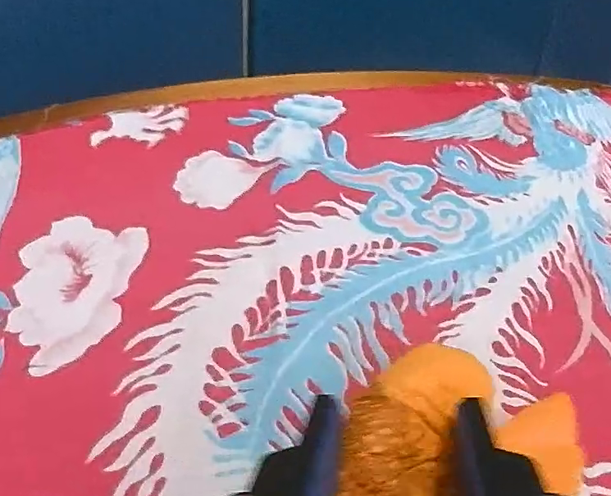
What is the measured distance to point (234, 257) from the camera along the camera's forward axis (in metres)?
0.185

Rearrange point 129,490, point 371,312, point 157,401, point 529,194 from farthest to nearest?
point 529,194 → point 371,312 → point 157,401 → point 129,490

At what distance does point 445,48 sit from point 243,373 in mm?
570

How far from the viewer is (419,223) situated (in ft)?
0.645

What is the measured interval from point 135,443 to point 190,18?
1.346 ft

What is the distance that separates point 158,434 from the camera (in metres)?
0.139

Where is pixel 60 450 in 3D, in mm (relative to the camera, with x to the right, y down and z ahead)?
(-78, 59, 134)

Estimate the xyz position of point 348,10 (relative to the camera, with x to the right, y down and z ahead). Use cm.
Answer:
(3.7, -25.7, 50.5)

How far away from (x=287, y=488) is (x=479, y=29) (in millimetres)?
653

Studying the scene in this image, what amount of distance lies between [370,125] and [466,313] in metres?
0.116

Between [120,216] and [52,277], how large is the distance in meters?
0.039

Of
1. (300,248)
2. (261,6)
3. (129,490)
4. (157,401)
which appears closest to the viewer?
(129,490)

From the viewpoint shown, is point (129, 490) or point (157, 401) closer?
point (129, 490)

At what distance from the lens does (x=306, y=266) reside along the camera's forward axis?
0.182m

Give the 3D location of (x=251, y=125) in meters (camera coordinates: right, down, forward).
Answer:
(-0.028, -0.060, 0.244)

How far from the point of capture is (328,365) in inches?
6.04

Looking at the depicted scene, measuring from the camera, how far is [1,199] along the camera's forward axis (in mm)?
214

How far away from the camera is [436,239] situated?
0.190 metres

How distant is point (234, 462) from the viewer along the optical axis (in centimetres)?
13.2

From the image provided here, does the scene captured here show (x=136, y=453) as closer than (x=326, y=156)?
Yes

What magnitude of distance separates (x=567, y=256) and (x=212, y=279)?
13.8 centimetres

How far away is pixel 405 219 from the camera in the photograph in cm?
19.8

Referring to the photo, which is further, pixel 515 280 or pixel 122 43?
pixel 122 43
